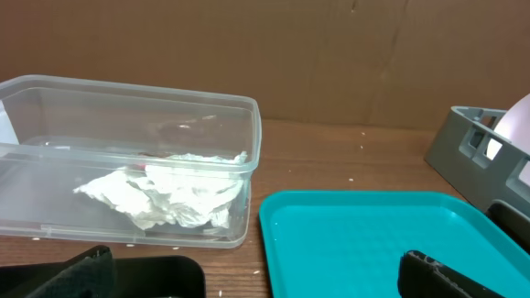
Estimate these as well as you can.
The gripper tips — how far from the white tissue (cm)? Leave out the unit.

20.7

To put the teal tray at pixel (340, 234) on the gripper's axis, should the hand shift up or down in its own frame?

down

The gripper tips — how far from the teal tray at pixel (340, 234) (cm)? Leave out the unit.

27.7

